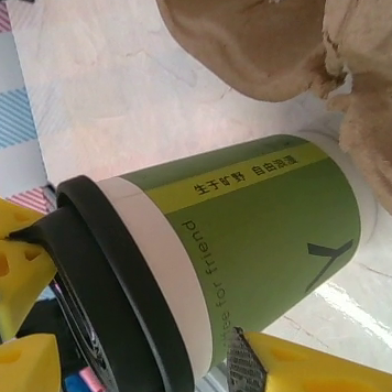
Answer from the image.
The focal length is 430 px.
I need to move sideways to line up with the small dark-green paper cup located at x=253, y=234, and the move is 3.6 centimeters to the right.
In the pointing direction, the distance still to close between the jaws and the small dark-green paper cup located at x=253, y=234 is 5.2 centimeters.
